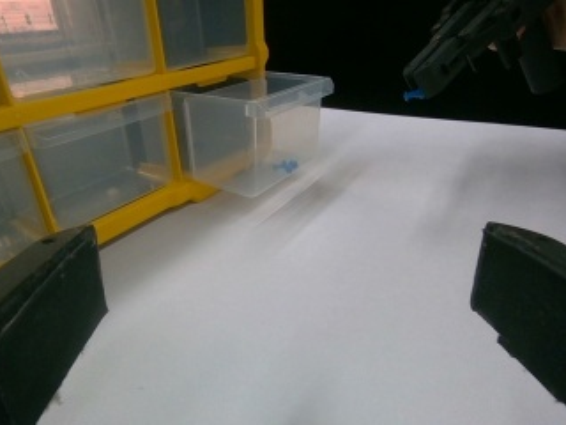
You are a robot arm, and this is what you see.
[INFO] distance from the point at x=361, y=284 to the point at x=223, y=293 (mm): 92
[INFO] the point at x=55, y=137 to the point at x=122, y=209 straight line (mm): 82
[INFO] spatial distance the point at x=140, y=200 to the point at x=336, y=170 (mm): 218
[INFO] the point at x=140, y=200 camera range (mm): 315
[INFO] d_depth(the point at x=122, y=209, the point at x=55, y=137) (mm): 65
